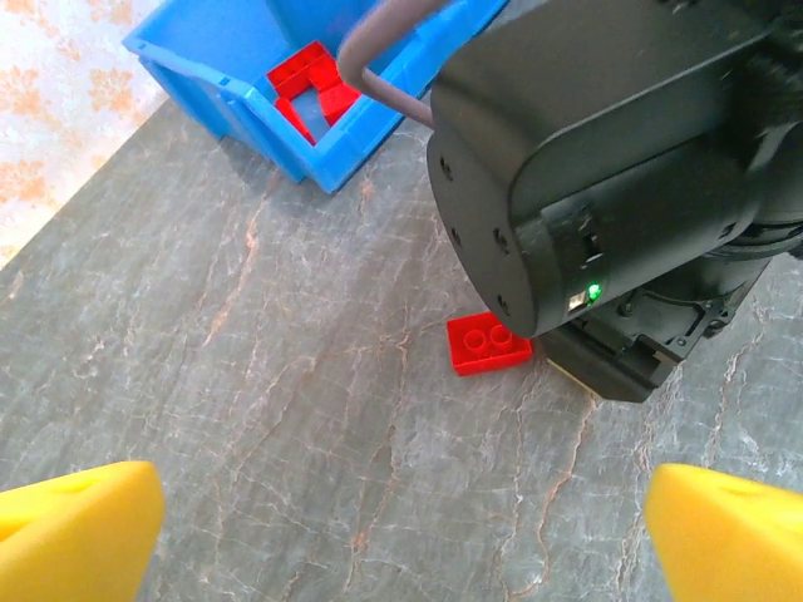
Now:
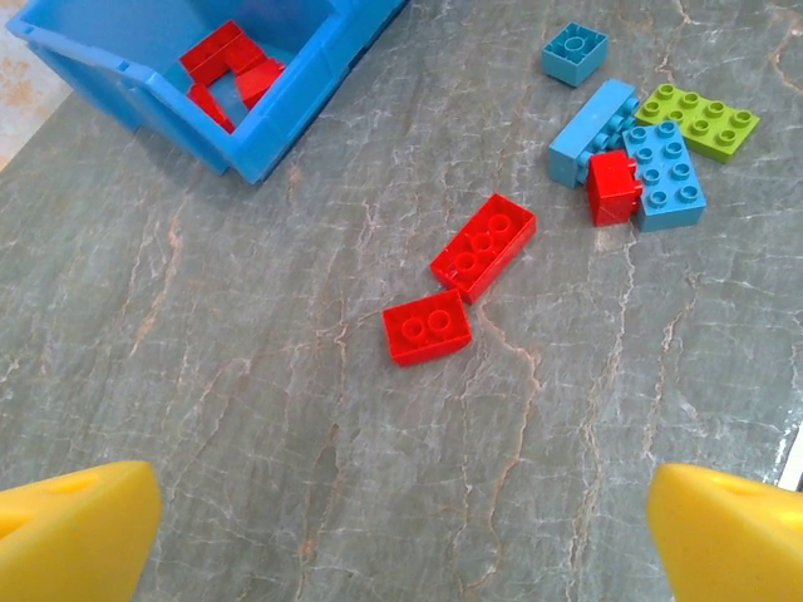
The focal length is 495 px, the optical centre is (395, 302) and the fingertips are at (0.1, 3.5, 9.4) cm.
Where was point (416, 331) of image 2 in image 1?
[478, 343]
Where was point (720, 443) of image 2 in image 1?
[782, 479]
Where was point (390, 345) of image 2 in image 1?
[452, 355]
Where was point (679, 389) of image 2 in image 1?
[740, 421]
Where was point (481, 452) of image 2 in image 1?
[533, 465]
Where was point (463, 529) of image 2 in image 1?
[512, 538]
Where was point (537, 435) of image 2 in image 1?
[591, 454]
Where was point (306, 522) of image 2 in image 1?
[359, 515]
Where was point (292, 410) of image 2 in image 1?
[352, 409]
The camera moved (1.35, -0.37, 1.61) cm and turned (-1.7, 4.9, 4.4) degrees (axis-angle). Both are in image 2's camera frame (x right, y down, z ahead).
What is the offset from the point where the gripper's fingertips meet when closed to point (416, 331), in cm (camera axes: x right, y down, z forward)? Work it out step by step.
Same point in image 1: (478, 343)
Lens distortion: small
Without the rotation = (478, 343) rotated by (1.7, -4.9, -4.4) degrees = (437, 323)
Parallax in x = 437 - 416 = 21 px
Pixels from centre = 437 - 395 = 42 px
Depth = (focal length * move right - pixels from centre * move ahead) / parallax = (495 * 1.35 - 42 * 1.61) / 21 = (668.25 - 67.62) / 21 = 600.63 / 21 = 28.6 cm
Right of the camera = (x - centre x) * depth / focal length = (416 - 395) * 28.6 / 495 = 1.2 cm
Down from the camera = (y - centre y) * depth / focal length = (331 - 302) * 28.6 / 495 = 1.7 cm
From the fingertips = (right, down, depth) - fingertips = (1.2, 1.7, 28.6) - (0.1, 3.5, 9.4) = (1.1, -1.8, 19.2) cm
Between the fingers? no
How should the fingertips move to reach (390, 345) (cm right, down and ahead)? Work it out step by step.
Same point in image 1: (452, 355)
Lens distortion: small
Without the rotation = (452, 355) rotated by (1.7, -4.9, -4.4) degrees = (413, 337)
Parallax in x = 413 - 390 = 23 px
Pixels from centre = 413 - 395 = 18 px
Depth = (focal length * move right - pixels from centre * move ahead) / parallax = (495 * 1.35 - 18 * 1.61) / 23 = (668.25 - 28.98) / 23 = 639.27 / 23 = 27.8 cm
Right of the camera = (x - centre x) * depth / focal length = (390 - 395) * 27.8 / 495 = -0.3 cm
Down from the camera = (y - centre y) * depth / focal length = (345 - 302) * 27.8 / 495 = 2.4 cm
From the fingertips = (right, down, depth) - fingertips = (-0.3, 2.4, 27.8) - (0.1, 3.5, 9.4) = (-0.4, -1.1, 18.4) cm
Between the fingers? no
